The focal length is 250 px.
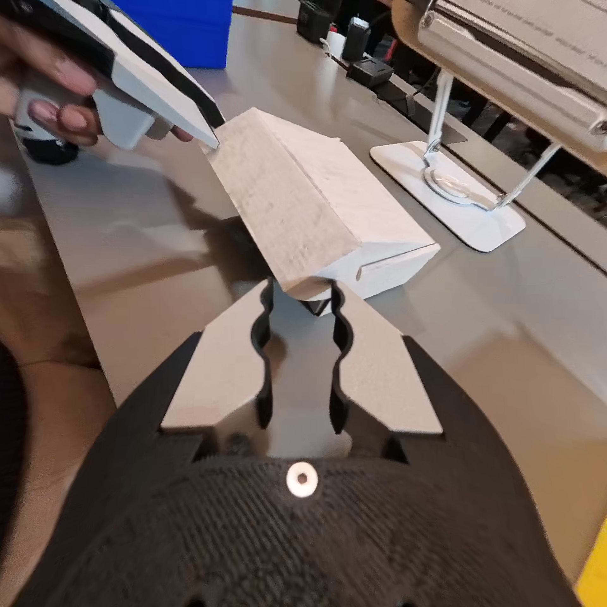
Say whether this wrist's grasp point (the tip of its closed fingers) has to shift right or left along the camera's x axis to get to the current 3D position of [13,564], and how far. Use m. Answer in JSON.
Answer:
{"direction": "left", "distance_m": 0.172}

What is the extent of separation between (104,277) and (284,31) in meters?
0.75

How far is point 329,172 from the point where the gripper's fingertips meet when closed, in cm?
8.5

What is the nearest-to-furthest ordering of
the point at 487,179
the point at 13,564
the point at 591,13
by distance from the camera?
the point at 13,564 < the point at 591,13 < the point at 487,179

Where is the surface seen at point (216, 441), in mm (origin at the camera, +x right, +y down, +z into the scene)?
(-22, 34, 64)

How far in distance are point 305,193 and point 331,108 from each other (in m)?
0.39

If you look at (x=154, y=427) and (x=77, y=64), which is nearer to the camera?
(x=154, y=427)

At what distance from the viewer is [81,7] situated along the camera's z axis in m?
0.15

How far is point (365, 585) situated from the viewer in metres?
0.04

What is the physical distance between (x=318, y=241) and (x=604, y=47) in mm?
279

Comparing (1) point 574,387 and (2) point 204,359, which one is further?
(1) point 574,387

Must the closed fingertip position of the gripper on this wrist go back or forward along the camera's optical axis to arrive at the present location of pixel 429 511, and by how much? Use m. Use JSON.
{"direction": "back", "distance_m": 0.107}

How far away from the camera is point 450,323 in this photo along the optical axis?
0.796 ft

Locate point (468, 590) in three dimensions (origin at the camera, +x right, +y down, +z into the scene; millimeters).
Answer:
(24, 43, 38)

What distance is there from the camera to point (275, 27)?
590 mm

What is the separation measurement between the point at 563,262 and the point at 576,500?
0.32 m

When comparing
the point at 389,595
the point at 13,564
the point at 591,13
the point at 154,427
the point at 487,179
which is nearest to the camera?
the point at 389,595

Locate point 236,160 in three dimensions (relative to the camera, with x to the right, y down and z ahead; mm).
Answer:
(-47, -100, 178)

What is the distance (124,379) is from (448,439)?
16.6 centimetres

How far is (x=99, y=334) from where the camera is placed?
15.8 cm

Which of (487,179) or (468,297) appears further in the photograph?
(487,179)

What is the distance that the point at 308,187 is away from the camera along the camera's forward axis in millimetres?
156

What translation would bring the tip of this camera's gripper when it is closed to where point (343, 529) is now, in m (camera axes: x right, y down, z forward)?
(0.007, 0.053, -0.109)

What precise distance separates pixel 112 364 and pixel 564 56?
408mm

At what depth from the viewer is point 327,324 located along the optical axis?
206 mm

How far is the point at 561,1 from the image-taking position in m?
0.20

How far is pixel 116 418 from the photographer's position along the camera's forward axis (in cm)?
6.4
